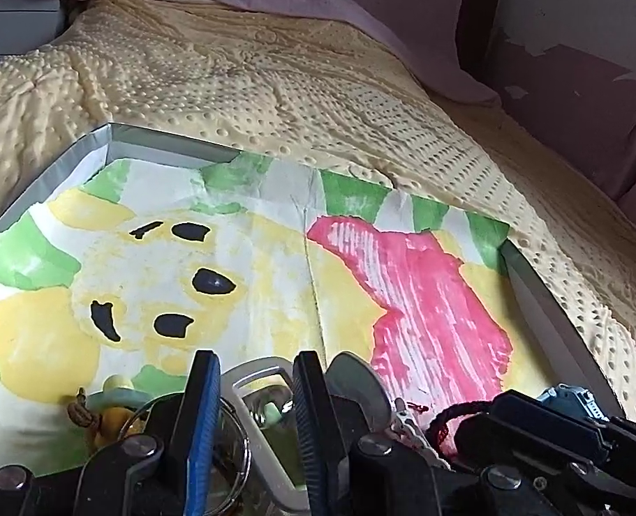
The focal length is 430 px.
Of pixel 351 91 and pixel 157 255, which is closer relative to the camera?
pixel 157 255

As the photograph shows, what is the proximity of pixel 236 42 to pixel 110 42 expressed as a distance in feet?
0.992

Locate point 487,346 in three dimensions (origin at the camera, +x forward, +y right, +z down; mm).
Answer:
(276, 118, 60)

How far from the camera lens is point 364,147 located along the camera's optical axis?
1.661 ft

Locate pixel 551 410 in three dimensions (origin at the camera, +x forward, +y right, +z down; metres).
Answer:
(0.154, 0.100, 0.063)

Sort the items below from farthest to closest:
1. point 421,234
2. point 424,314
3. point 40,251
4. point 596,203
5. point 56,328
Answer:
1. point 596,203
2. point 421,234
3. point 424,314
4. point 40,251
5. point 56,328

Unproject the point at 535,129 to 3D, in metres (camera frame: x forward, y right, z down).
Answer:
(1.341, 0.786, -0.445)

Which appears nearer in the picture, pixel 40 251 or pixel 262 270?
pixel 40 251

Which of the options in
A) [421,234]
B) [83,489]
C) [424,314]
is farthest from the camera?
[421,234]

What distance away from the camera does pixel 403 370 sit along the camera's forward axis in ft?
0.738

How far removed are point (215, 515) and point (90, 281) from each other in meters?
0.136

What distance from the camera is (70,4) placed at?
33.53 inches

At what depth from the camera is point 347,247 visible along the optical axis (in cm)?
30.5

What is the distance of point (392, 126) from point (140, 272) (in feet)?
1.628

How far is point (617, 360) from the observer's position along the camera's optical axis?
311mm

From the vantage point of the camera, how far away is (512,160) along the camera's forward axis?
39.47 inches

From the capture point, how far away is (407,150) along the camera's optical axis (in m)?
0.553

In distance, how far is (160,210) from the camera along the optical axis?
10.20 inches

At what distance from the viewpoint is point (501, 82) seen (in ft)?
4.970

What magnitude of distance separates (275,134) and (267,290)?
26.2 centimetres

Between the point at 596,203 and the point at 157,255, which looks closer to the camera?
the point at 157,255

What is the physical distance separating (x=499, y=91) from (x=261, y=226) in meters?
1.593

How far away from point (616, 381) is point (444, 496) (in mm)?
318
